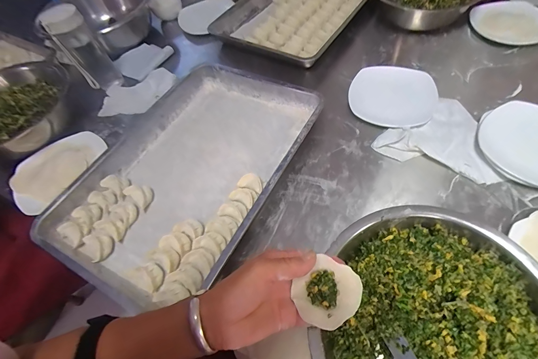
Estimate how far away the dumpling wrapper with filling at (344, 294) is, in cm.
30.2
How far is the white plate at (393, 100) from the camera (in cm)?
60.7
